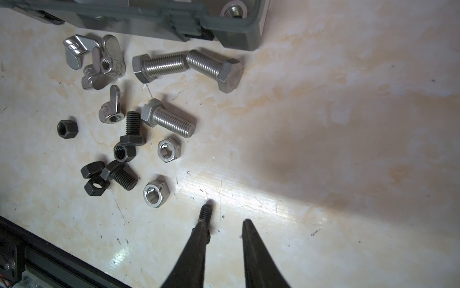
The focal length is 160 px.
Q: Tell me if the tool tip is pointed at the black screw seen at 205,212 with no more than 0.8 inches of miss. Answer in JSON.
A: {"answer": false}
